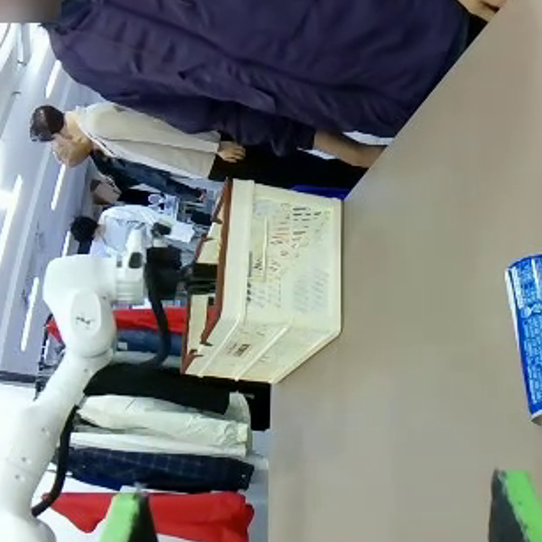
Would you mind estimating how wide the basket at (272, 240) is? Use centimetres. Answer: 19.4cm.
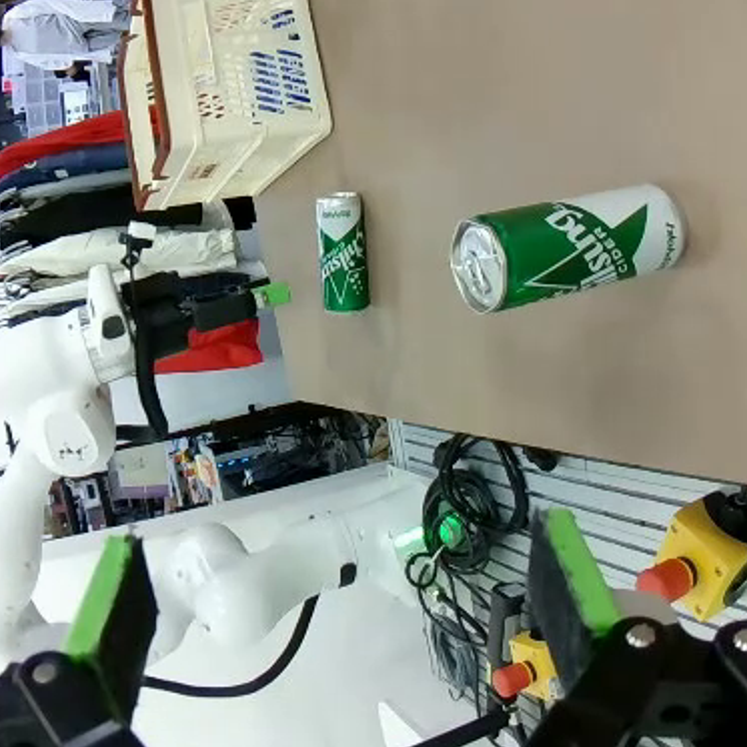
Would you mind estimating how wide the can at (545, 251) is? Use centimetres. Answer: 4.9cm.
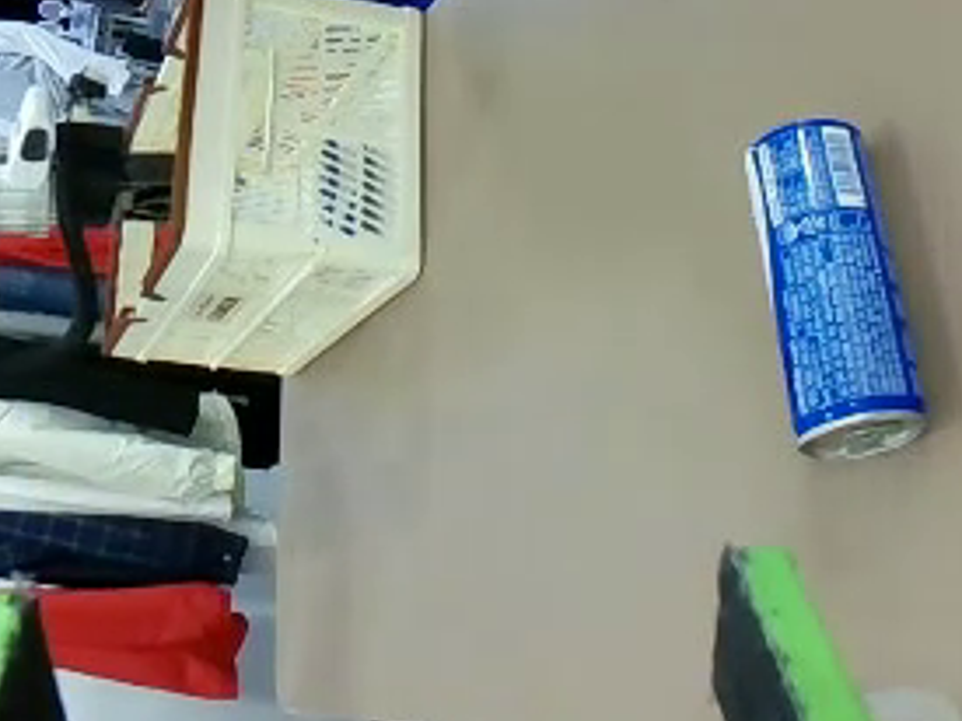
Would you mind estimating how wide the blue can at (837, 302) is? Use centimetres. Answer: 4.9cm.
